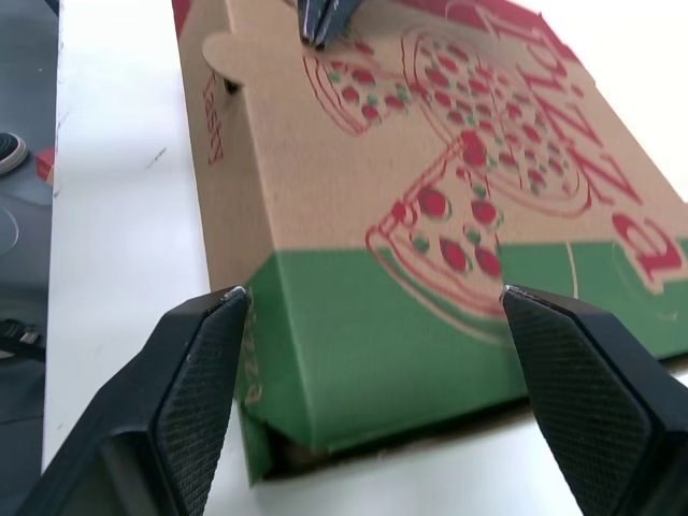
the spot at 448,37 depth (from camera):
8in
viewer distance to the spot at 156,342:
3in
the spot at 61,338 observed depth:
7in
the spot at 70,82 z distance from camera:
9in
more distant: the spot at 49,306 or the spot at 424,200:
the spot at 49,306
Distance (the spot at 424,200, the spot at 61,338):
6in
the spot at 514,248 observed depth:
5in
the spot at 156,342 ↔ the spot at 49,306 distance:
6in
